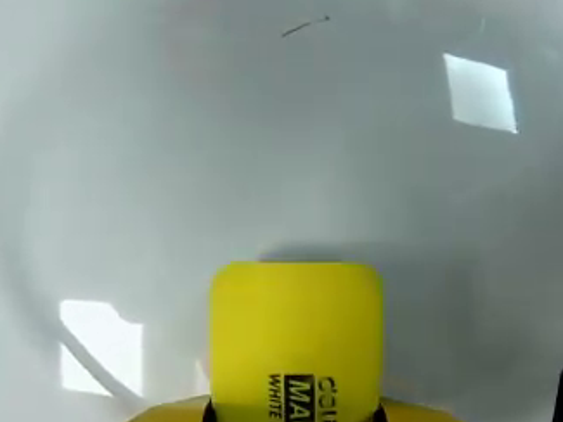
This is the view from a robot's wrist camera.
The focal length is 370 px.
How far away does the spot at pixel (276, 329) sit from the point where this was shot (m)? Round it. 0.09m
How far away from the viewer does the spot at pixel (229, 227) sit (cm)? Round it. 13cm
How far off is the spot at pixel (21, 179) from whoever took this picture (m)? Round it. 0.14m
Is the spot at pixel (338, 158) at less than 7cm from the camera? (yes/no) No
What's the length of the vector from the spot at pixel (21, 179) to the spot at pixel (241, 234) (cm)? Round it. 11cm
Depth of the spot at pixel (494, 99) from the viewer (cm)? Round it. 15cm
